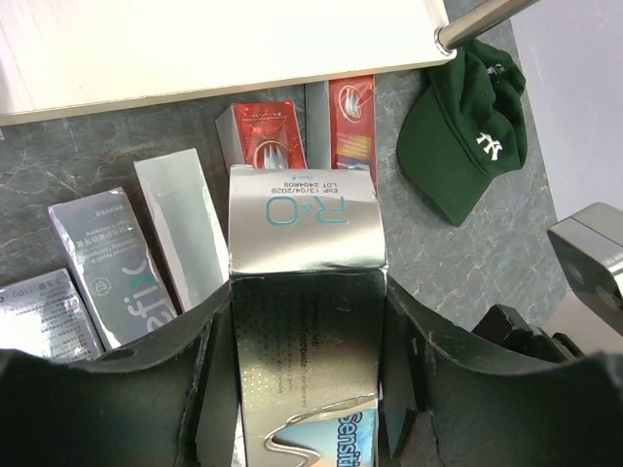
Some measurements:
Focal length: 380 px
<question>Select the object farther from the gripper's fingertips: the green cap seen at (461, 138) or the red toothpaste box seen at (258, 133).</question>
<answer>The green cap.</answer>
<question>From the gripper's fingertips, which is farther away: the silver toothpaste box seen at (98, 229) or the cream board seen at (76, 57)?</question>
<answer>The cream board.</answer>
